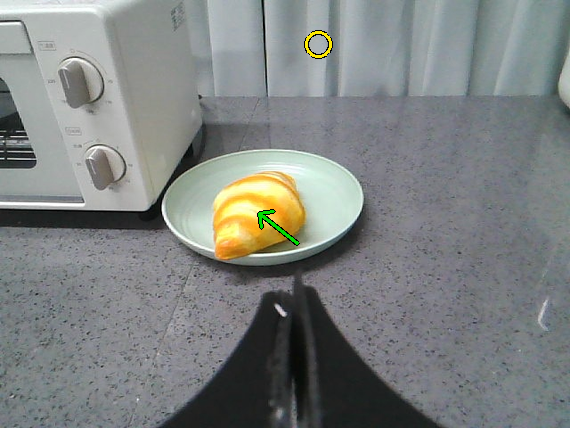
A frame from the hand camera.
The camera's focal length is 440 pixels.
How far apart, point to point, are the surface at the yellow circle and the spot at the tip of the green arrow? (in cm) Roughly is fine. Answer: ~43 cm
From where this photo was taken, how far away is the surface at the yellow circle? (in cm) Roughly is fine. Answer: ~70 cm
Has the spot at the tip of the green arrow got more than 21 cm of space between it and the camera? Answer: yes
